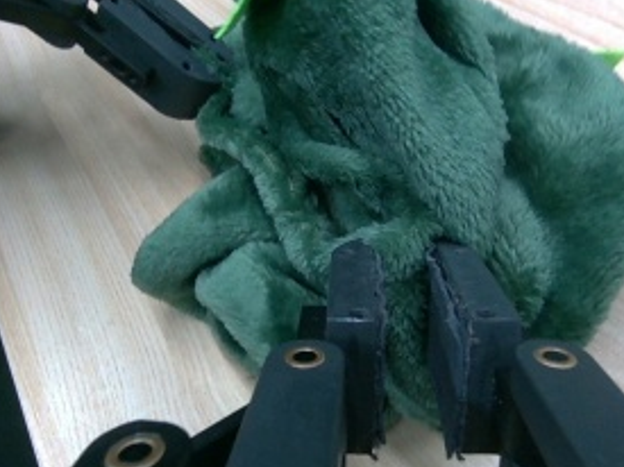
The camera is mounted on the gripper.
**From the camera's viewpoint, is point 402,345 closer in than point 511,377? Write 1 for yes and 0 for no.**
0

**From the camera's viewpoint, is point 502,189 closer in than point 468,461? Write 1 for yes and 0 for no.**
1

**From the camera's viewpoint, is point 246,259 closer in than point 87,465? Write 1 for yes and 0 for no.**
0

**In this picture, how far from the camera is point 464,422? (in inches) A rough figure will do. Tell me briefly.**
About 3 in.

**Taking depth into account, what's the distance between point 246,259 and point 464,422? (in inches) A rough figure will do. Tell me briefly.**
2 in or so.

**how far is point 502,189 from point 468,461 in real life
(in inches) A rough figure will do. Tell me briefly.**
Close to 3 in.

